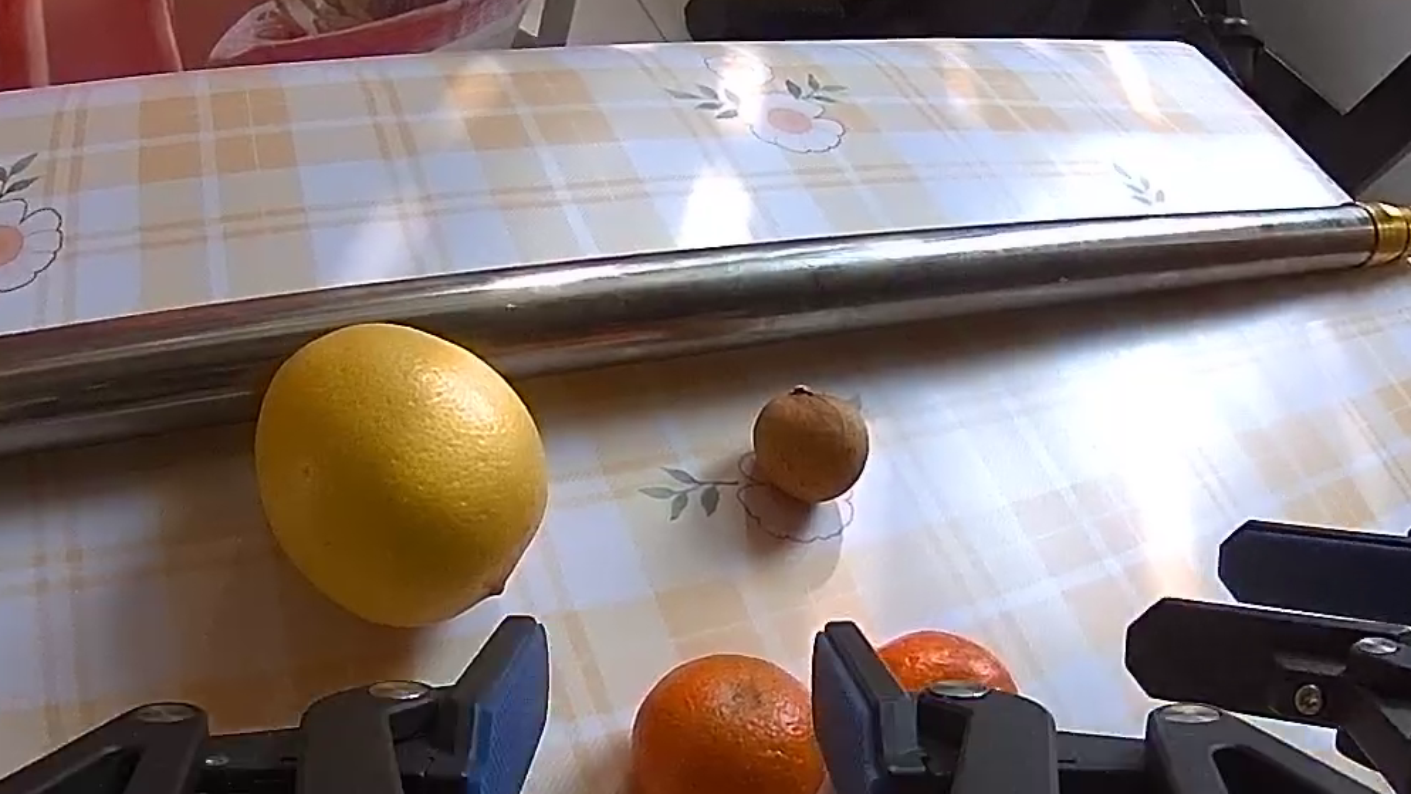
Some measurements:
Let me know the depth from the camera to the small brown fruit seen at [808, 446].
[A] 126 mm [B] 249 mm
[B]
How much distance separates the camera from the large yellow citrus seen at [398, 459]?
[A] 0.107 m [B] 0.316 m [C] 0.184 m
[C]
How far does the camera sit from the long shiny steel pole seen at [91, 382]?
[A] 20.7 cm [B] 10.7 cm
[A]
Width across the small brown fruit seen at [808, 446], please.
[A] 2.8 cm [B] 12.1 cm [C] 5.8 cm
[A]
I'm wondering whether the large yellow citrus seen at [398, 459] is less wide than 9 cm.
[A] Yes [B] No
[A]
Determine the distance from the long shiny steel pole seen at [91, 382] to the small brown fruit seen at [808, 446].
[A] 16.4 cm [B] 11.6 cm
[A]
